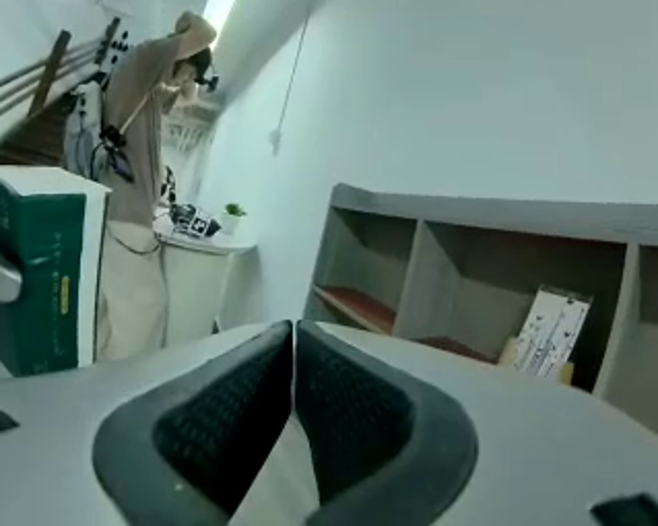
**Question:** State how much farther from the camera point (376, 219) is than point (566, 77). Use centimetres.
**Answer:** 41.7

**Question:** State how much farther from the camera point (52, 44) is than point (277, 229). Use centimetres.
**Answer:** 109.2

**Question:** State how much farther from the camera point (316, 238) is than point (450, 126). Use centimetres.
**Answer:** 47.2

